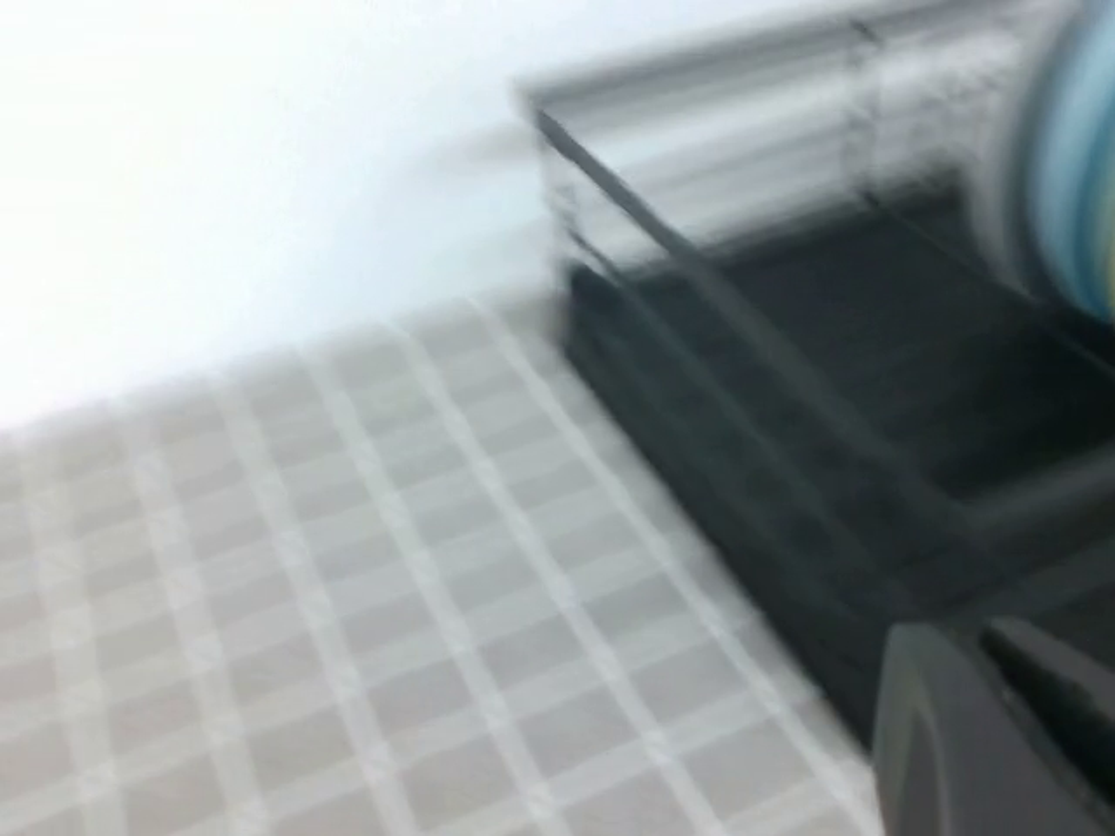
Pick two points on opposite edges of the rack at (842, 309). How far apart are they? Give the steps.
Actual span ≈ 21.8 cm
Edges: (628, 432), (1088, 320)
Span in the image = √((1088 − 628)² + (432 − 320)²) = 473 px
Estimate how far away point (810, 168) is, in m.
0.62
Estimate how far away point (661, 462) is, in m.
0.48
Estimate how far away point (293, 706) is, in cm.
41.7
